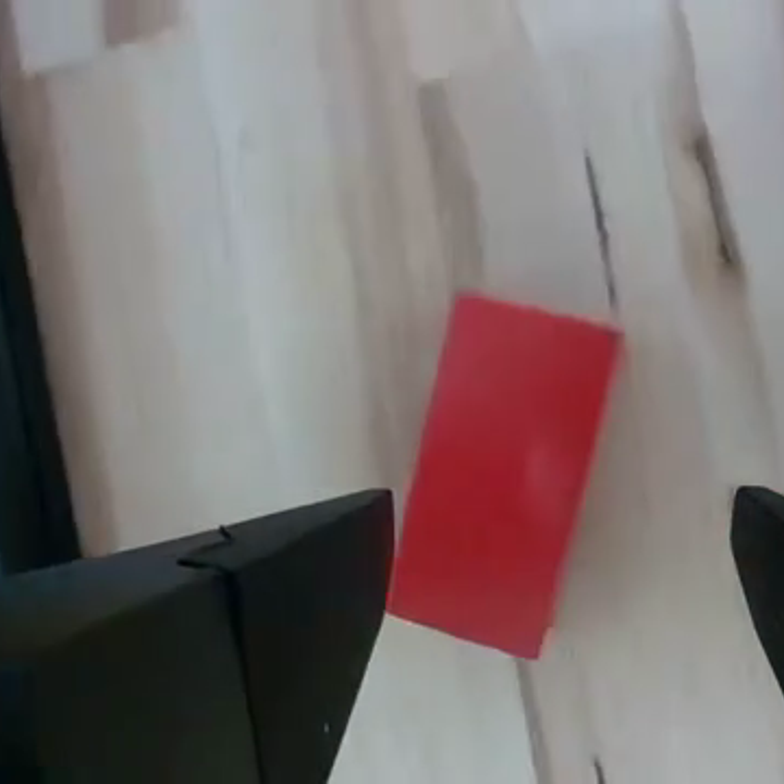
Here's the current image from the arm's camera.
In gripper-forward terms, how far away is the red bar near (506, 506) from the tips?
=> 1.4cm
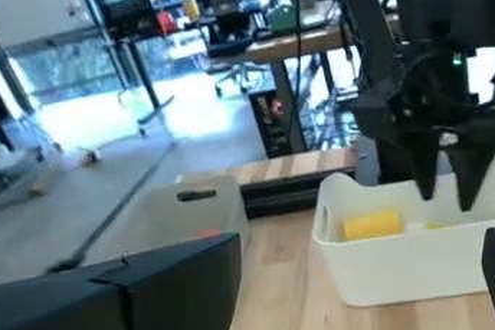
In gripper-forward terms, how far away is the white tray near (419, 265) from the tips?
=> 27.0cm
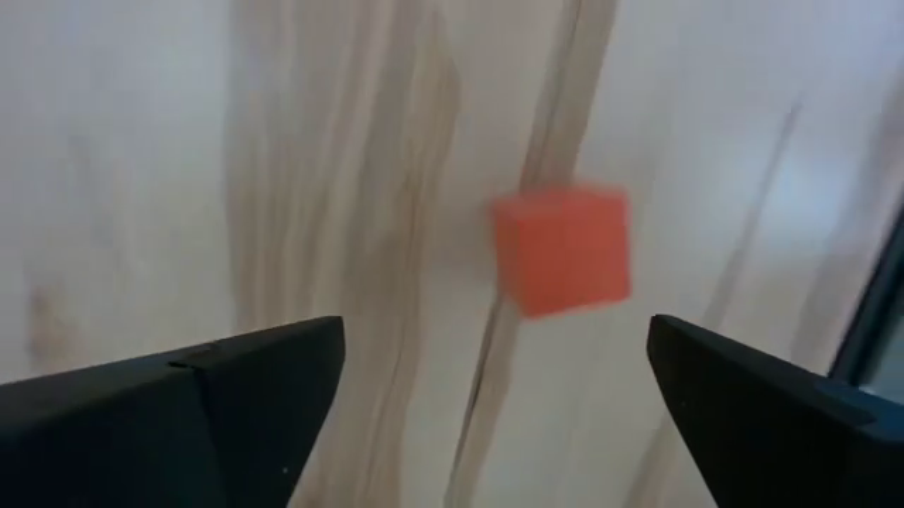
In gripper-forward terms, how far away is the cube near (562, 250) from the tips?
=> 4.2cm
